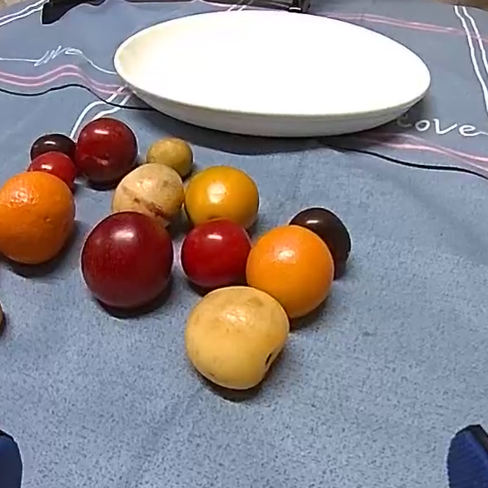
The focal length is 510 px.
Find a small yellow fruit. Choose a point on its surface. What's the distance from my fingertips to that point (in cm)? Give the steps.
Where the fingertips would meet: at (241, 427), depth ~ 12.9 cm
Small yellow fruit: at (153, 191), depth ~ 24.1 cm
Ahead = object depth - fingertip depth = 24.1 - 12.9 = 11.2 cm
Right of the fingertips ~ -4.1 cm
Down from the fingertips ~ -8.2 cm
Total distance = sqrt(ahead**2 + right**2 + down**2) = sqrt(11.2**2 + (-4.1)**2 + (-8.2)**2) = 14.5 cm
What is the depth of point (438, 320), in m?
0.221
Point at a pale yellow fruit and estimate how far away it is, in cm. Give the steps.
Position in the image: (236, 331)
Edge pixels: (206, 377), (262, 292)
Size in the image = sqrt((262 - 206)**2 + (377 - 292)**2) = 102 px
Real size ~ 3.7 cm
Distance from the camera = focal length * real size / size in the image = 510 * 3.7 / 102 = 18.5 cm
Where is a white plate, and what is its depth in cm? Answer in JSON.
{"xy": [236, 71], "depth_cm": 42.0}
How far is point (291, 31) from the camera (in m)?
0.468
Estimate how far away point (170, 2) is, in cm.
62.5
